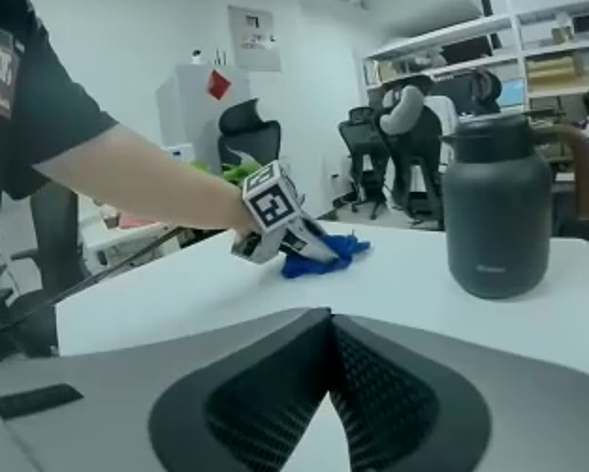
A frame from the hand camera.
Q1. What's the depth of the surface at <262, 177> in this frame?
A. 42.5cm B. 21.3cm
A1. A. 42.5cm

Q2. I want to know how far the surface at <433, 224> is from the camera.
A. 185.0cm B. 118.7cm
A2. A. 185.0cm

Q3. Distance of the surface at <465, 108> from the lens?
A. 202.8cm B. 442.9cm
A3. A. 202.8cm

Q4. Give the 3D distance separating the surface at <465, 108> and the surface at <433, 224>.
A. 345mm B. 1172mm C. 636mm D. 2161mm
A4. B. 1172mm

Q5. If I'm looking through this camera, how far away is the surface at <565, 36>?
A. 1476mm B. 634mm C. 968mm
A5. A. 1476mm

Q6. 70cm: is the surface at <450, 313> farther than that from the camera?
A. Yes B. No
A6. B. No

